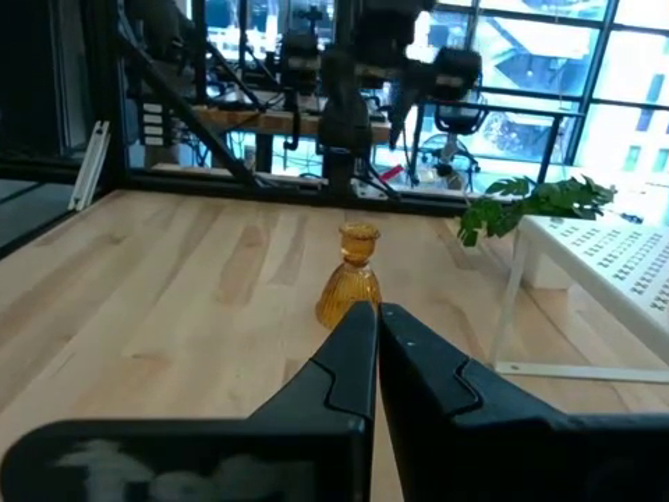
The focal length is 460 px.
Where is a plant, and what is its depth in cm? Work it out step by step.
Position in the image: (572, 197)
Endpoints: (462, 218), (602, 187)
Size in pixels = √((602 − 462)² + (218 − 187)²) = 143 px
Actual size ≈ 16.2 cm
Depth = focal length × actual size / size in pixels = 460 × 16.2 / 143 = 52.1 cm
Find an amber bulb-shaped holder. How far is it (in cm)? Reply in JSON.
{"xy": [351, 286], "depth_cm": 42.7}
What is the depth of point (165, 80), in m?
0.696
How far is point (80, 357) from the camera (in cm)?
35.4
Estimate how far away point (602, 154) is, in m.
3.650
